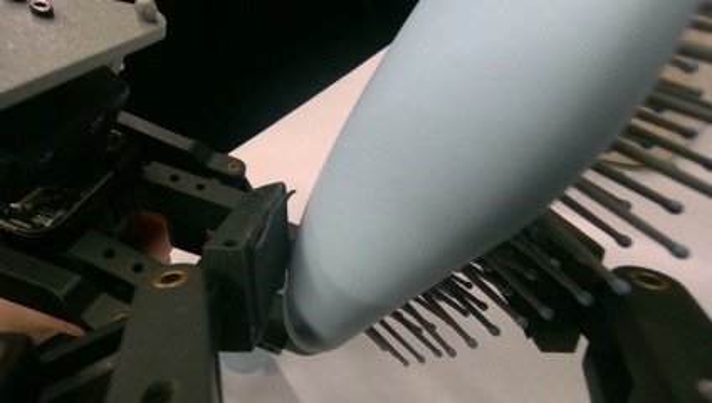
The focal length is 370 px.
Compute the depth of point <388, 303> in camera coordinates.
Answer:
8.7 cm
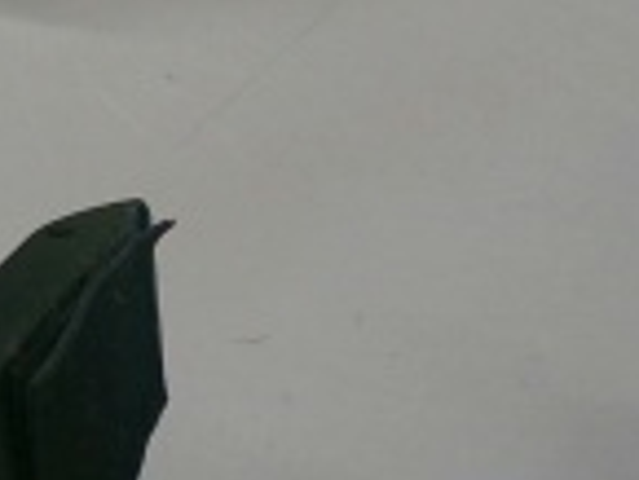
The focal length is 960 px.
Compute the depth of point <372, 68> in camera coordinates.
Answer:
27.2 cm
